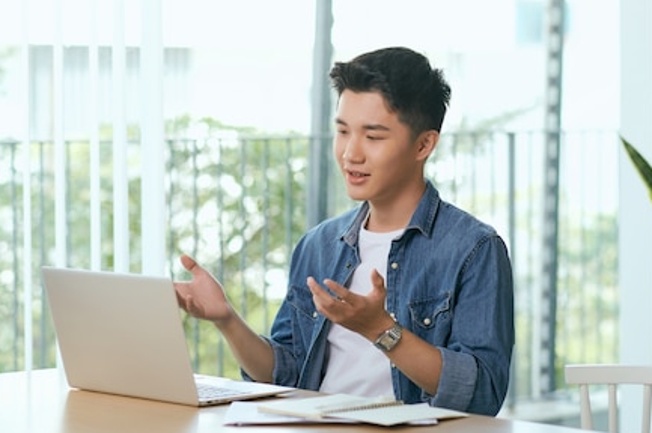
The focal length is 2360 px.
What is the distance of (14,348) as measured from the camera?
18.2 ft

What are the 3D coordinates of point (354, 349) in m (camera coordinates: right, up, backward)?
(0.05, -0.24, -4.31)

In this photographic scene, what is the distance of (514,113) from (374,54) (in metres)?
3.95

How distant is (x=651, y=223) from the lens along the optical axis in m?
7.14

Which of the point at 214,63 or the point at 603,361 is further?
the point at 603,361

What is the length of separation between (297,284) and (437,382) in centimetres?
70

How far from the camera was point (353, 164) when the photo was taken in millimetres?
4285

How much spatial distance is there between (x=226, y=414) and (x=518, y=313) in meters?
4.87

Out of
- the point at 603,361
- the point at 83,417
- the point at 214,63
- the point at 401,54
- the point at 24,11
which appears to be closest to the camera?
the point at 83,417

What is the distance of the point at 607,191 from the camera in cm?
872

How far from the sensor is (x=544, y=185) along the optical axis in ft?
27.8

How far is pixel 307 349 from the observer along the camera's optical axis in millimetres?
4412

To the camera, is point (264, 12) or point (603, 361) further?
point (603, 361)

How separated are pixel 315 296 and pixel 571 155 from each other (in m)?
5.05

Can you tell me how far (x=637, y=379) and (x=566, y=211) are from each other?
179 inches

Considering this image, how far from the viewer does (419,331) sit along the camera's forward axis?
166 inches

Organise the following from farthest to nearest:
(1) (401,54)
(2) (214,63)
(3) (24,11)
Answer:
(2) (214,63), (3) (24,11), (1) (401,54)

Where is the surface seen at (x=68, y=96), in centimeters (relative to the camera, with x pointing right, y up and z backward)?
(-61, 29, -562)

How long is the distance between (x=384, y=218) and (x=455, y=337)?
38cm

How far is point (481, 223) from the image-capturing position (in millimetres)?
4275

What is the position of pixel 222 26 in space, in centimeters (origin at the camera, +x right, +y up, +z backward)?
(-31, 57, -703)

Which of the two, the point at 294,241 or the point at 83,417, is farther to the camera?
the point at 294,241

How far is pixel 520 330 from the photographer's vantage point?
334 inches
